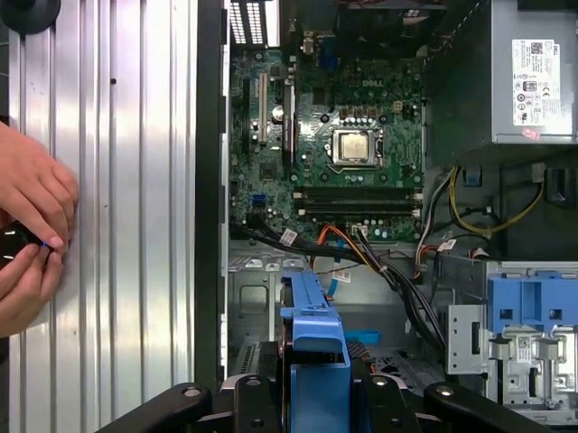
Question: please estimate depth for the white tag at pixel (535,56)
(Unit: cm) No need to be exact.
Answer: Approx. 32 centimetres

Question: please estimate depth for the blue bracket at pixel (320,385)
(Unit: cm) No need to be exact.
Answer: Approx. 13 centimetres

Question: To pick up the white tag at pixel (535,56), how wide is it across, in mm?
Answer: Approx. 41 millimetres

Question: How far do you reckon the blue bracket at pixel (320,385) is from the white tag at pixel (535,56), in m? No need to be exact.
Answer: Approx. 0.35 metres

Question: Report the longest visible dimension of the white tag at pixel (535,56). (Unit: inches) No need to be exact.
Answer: Approx. 3 inches

